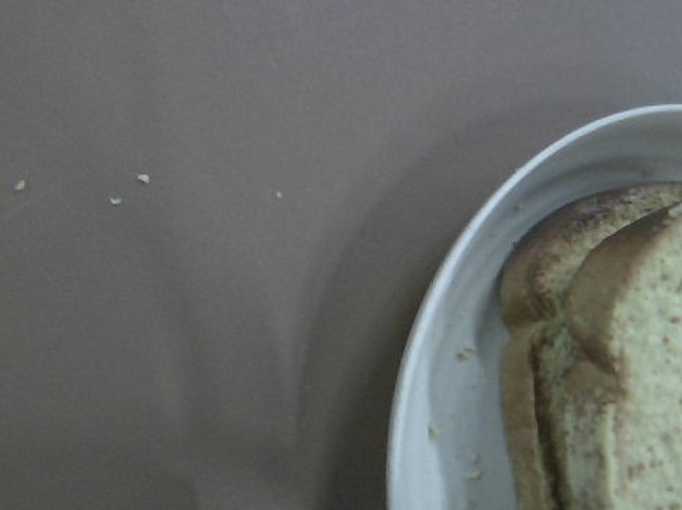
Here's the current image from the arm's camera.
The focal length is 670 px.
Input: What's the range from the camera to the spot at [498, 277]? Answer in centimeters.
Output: 19.2 cm
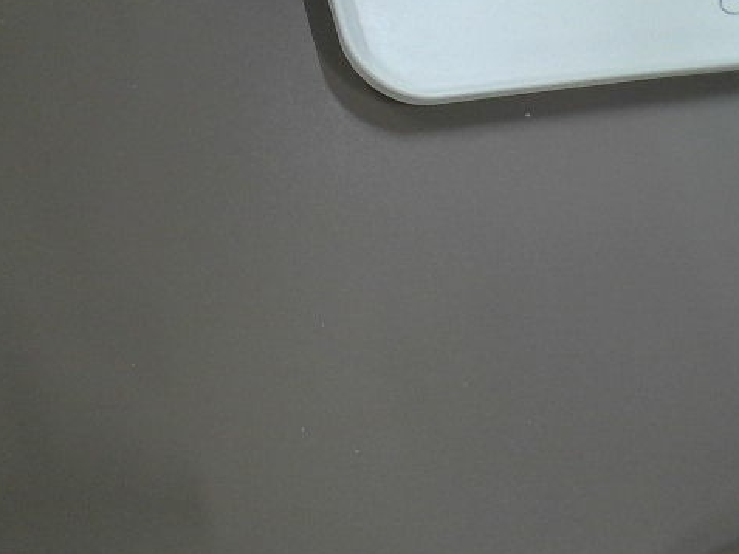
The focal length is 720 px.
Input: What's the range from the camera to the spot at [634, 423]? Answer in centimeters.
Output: 30.1 cm
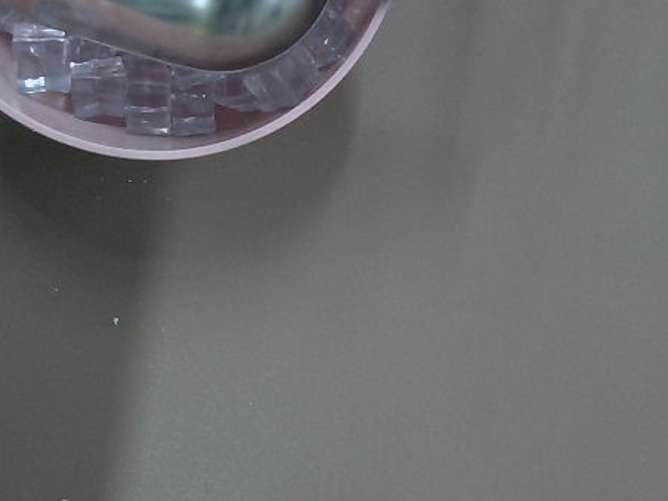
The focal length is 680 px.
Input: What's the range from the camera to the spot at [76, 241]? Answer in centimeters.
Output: 35.1 cm
